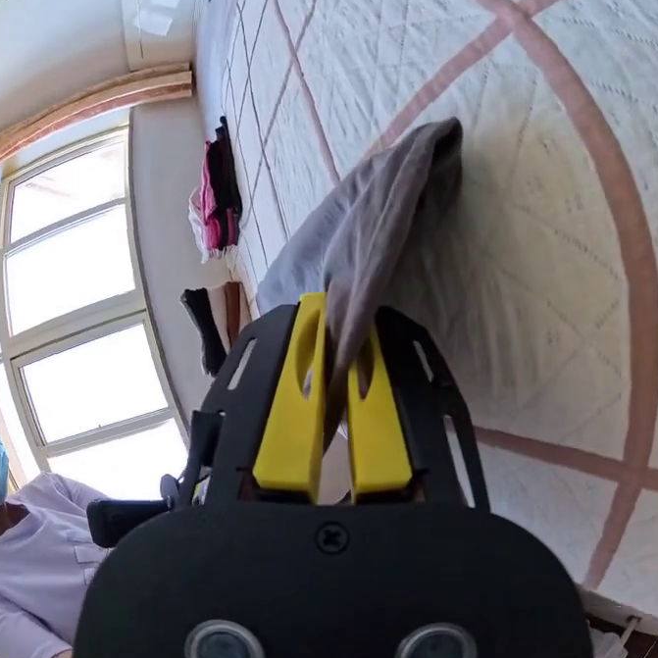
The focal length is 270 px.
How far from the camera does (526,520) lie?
106 mm

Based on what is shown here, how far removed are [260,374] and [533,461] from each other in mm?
128

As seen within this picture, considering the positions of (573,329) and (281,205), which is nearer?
(573,329)

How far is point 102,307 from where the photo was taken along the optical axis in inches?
48.92

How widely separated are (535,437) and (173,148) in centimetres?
174.1

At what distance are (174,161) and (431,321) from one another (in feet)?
5.28

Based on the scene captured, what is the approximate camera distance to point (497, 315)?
0.10 metres

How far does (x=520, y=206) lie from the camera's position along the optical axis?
3.10 inches

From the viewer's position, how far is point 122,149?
1168 mm

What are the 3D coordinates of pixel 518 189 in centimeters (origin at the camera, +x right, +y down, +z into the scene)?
(6.7, -5.1, 7.7)

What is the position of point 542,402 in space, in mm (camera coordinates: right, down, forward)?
(88, 30, 89)

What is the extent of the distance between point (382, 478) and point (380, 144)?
0.16 metres

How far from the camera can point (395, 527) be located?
0.148 feet

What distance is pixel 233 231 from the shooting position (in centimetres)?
71.7

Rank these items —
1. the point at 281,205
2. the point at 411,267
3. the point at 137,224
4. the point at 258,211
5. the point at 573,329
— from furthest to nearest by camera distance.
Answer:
the point at 137,224, the point at 258,211, the point at 281,205, the point at 411,267, the point at 573,329

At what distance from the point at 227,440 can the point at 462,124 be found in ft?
0.47

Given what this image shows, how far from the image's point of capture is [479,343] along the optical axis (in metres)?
0.12

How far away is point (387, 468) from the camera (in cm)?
6.1

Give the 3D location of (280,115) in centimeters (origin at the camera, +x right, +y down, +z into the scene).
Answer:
(-5.6, -24.1, 25.4)

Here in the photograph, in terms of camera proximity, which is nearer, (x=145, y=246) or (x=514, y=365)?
(x=514, y=365)

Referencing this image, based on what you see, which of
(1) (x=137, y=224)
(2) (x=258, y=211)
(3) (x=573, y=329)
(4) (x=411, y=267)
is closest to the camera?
(3) (x=573, y=329)

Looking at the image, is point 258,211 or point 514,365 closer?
point 514,365

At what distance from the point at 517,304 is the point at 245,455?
0.11 meters
